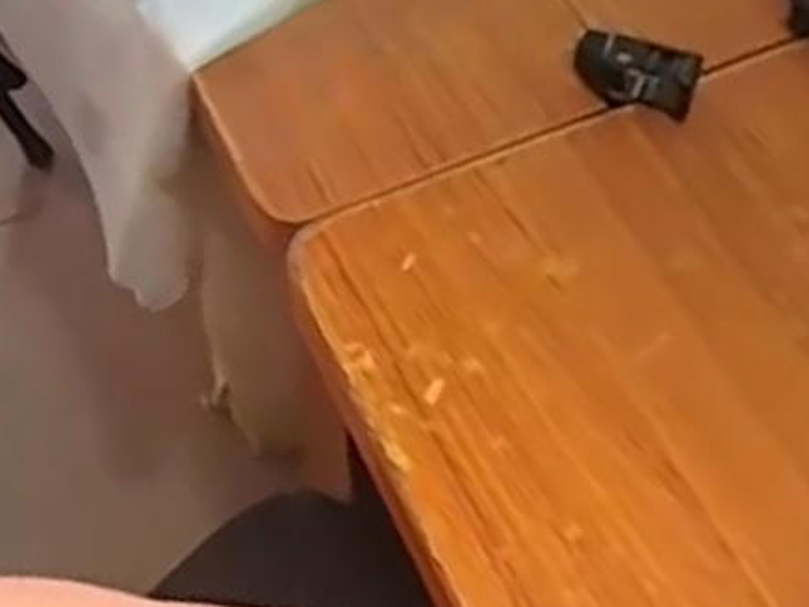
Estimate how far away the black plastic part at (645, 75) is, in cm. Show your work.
Endpoints: (572, 55), (696, 86)
True size: about 5.1 cm
Size in the image = sqrt((696 - 572)^2 + (86 - 55)^2) = 128 px
Focal length: about 1370 px
Distance = focal length * true size / size in the image = 1370 * 5.1 / 128 = 54.6 cm
